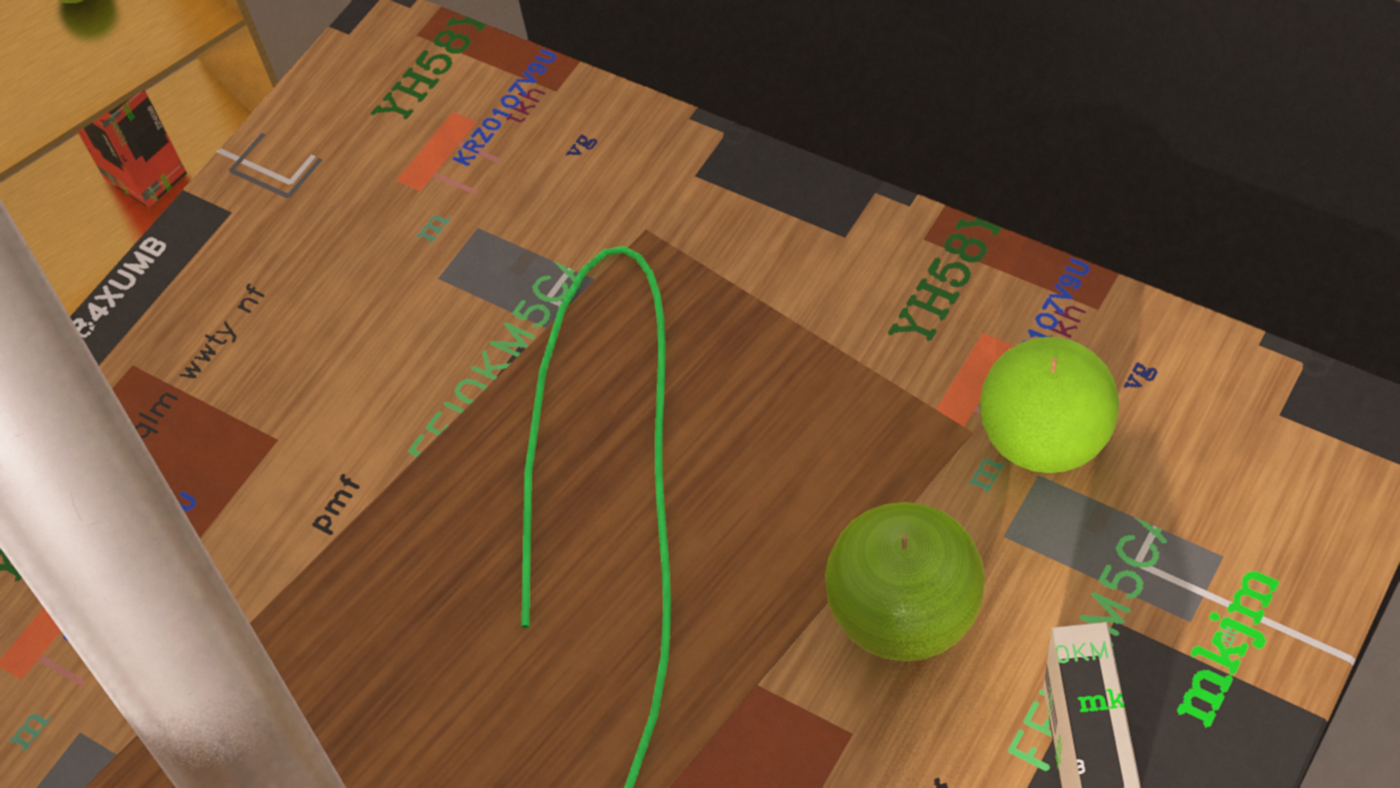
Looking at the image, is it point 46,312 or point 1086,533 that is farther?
point 1086,533

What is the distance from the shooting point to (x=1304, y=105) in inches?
43.65

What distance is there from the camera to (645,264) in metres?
1.111

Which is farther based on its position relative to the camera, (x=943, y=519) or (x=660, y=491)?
(x=660, y=491)

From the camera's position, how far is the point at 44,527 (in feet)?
1.838

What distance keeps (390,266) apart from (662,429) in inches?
8.26

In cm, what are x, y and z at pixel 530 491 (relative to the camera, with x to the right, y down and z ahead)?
(-9.3, 5.4, 103.5)

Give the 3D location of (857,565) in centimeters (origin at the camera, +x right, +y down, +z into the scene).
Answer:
(7.7, 8.4, 92.0)

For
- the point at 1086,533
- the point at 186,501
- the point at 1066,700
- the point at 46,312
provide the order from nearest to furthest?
the point at 46,312, the point at 1066,700, the point at 1086,533, the point at 186,501

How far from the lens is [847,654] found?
969mm

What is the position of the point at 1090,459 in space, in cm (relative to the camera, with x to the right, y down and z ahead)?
(20.6, 3.5, 99.1)

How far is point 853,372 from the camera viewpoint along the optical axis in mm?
1061

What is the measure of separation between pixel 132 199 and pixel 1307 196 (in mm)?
1663

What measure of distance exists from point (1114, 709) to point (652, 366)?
345 millimetres

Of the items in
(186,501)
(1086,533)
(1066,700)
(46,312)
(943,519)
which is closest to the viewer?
(46,312)

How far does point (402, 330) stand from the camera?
1107 millimetres

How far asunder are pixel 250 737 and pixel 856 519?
36.9 cm

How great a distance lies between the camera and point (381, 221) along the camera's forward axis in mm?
1153

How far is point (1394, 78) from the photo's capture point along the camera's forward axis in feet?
3.463

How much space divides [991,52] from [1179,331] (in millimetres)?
261

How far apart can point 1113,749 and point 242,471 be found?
20.02 inches

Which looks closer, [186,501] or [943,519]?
[943,519]

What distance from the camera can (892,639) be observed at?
91.9cm
